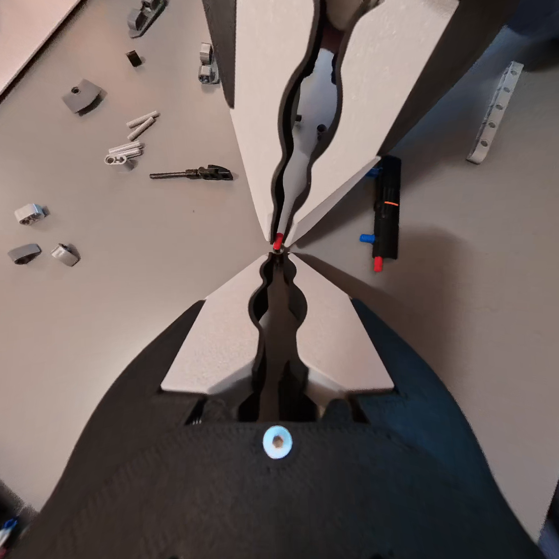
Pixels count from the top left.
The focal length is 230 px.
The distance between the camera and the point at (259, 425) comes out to 2in.
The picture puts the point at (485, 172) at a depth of 6in.
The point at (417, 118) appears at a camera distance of 3in.
